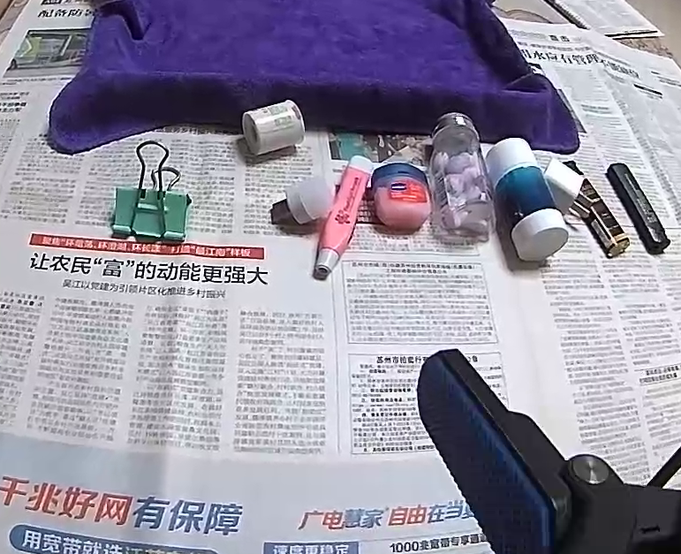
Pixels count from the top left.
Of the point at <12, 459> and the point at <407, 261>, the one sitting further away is the point at <407, 261>.
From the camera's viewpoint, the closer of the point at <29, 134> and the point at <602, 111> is the point at <29, 134>.
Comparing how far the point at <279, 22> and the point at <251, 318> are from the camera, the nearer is the point at <251, 318>.
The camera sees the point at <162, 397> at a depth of 24.7 centimetres.
